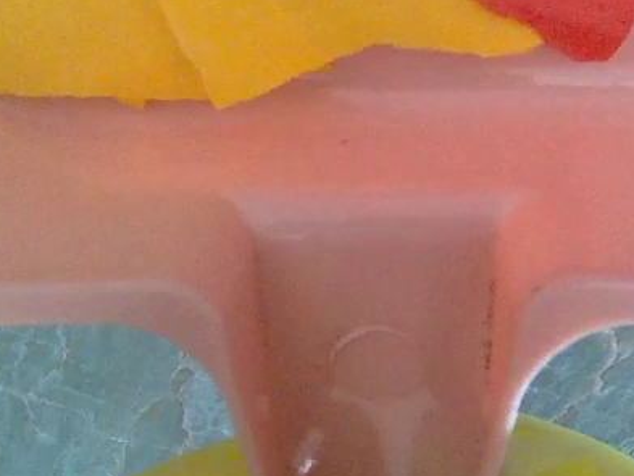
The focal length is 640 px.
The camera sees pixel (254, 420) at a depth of 0.063 metres.
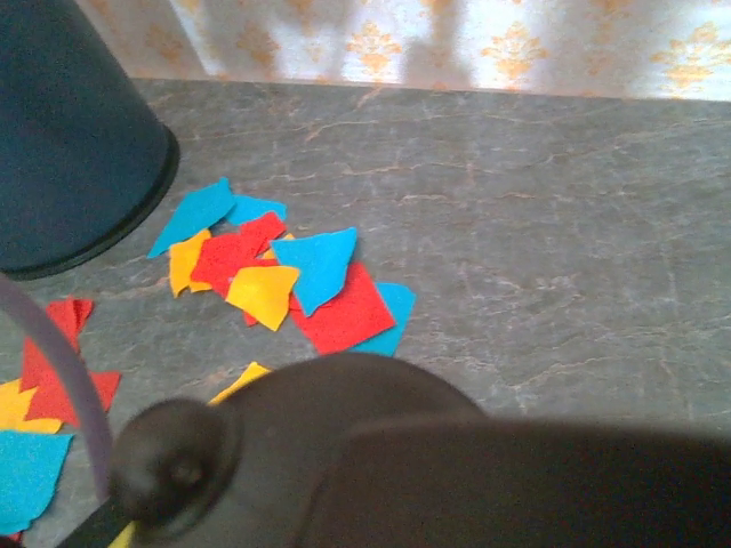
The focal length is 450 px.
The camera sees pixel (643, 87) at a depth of 0.394 metres.
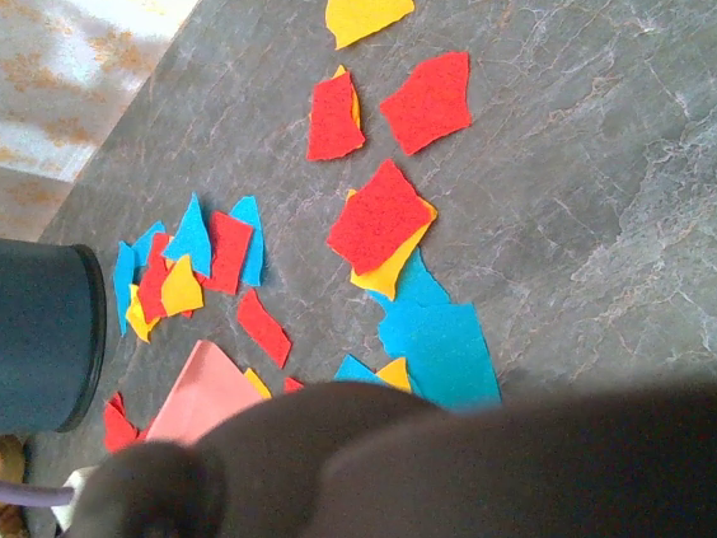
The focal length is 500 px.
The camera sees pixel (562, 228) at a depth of 0.233 metres.
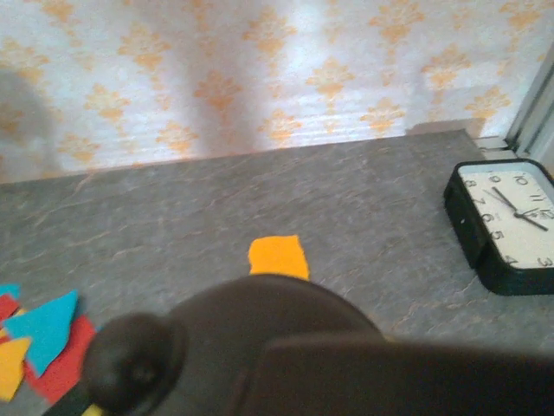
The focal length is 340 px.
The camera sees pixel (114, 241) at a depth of 0.403 metres.
